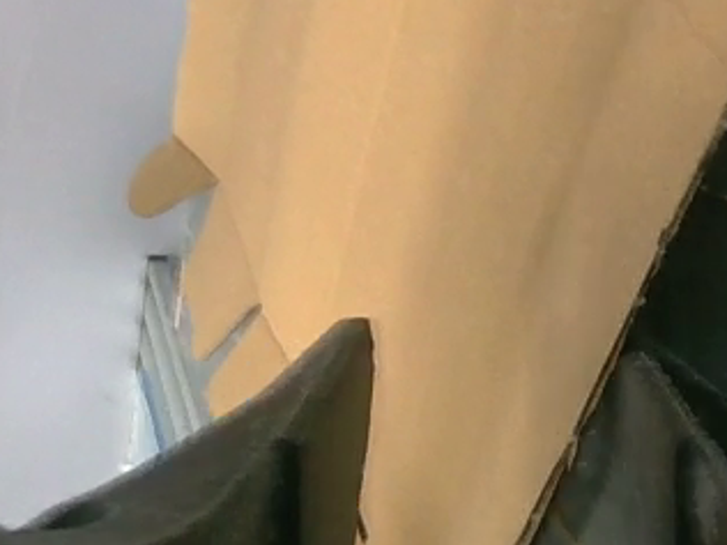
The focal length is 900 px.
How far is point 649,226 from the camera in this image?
0.421ft

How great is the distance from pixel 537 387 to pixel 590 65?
2.37 inches

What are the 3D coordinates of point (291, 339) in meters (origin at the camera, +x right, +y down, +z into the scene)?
(-0.024, 0.022, 0.314)

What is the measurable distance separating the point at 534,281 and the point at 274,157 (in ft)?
0.581

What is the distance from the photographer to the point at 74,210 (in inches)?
21.41

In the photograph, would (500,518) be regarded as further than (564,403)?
Yes

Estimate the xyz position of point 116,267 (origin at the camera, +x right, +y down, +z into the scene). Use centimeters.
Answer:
(-14.7, -0.3, 57.2)

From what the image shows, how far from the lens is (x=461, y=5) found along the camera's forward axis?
20.0cm

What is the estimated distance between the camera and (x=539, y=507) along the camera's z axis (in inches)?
6.17

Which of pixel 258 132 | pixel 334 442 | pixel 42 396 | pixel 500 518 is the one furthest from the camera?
pixel 42 396

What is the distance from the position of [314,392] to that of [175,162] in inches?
12.96

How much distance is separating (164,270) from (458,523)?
1.301 ft

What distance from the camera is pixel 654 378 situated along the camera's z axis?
11.3 centimetres

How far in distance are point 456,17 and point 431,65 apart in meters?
0.015

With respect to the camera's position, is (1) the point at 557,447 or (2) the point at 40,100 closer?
(1) the point at 557,447

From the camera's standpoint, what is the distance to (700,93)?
0.382 feet

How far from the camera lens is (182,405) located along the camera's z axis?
49.2cm

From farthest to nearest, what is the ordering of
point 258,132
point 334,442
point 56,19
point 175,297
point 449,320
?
point 175,297, point 56,19, point 258,132, point 449,320, point 334,442

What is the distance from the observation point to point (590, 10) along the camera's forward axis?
155 mm

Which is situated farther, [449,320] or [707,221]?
[449,320]

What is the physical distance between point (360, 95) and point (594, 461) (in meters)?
0.133

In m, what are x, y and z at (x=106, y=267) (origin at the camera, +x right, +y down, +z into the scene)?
(-0.152, -0.003, 0.571)

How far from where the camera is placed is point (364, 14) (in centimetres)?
25.1
